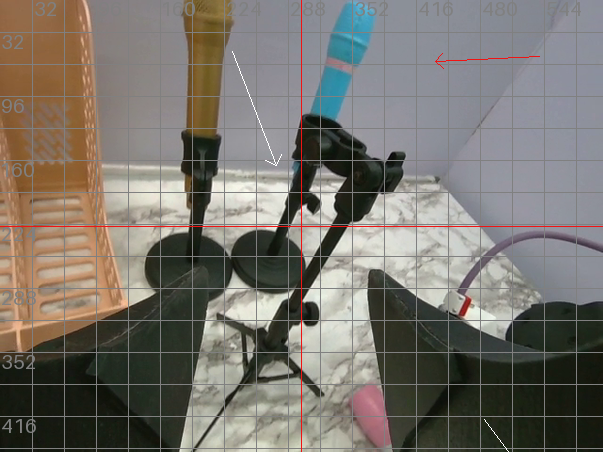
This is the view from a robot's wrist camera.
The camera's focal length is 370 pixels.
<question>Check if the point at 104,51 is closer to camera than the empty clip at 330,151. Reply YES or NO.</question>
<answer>NO</answer>
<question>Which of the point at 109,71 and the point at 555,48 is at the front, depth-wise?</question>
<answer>point at 109,71</answer>
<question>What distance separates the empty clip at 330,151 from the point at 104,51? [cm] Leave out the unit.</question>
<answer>40.7</answer>
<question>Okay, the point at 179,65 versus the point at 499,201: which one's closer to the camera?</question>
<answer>point at 179,65</answer>
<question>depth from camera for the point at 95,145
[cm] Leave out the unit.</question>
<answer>38.1</answer>
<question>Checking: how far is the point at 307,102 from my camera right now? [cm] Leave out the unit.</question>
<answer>64.5</answer>
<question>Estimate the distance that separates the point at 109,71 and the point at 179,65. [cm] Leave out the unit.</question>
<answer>9.1</answer>
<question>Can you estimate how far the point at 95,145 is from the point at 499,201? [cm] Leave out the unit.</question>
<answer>81.7</answer>
